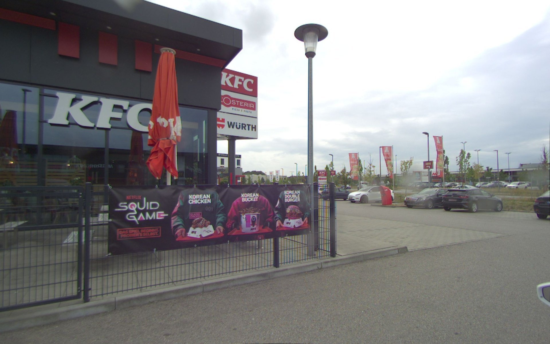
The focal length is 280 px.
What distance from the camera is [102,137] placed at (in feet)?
29.7

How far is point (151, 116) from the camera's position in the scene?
613cm

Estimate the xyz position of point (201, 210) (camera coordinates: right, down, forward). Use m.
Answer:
(-1.02, 0.47, 3.80)

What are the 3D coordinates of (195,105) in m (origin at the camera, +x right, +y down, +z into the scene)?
(-3.07, -2.49, 10.66)

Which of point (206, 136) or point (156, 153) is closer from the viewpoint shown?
point (156, 153)

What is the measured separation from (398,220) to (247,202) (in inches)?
346

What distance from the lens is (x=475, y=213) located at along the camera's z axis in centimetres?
1428

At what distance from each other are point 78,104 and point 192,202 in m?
7.26

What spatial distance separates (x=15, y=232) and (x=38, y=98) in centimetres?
368

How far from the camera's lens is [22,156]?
10818mm

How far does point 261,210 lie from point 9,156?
11991mm

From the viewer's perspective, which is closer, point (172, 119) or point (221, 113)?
point (172, 119)

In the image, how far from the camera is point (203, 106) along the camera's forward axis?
35.5ft

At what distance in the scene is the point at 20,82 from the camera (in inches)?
317

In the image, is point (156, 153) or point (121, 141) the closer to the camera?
point (156, 153)

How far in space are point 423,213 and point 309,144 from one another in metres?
11.0

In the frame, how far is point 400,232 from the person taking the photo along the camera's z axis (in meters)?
8.00

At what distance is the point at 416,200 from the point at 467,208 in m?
3.19

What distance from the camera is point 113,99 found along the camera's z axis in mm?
9072

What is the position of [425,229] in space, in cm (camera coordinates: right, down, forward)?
(457, 164, 869)

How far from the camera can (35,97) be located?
8.14 meters

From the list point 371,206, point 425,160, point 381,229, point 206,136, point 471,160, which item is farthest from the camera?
point 471,160

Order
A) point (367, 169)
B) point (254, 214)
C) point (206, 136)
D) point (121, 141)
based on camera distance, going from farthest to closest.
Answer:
point (367, 169), point (206, 136), point (121, 141), point (254, 214)
